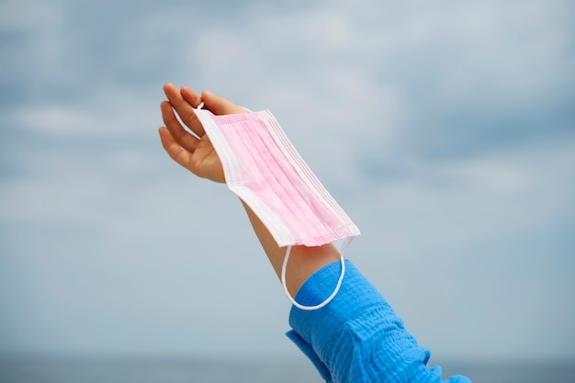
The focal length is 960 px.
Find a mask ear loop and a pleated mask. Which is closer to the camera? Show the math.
Mask ear loop: pixel (336, 286), depth ≈ 91.3 cm
Pleated mask: pixel (276, 184), depth ≈ 109.3 cm
Comparison: 91.3 < 109.3
Closer to the camera: mask ear loop
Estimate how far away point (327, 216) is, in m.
1.06
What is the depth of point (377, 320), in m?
0.91
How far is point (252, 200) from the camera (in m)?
1.01
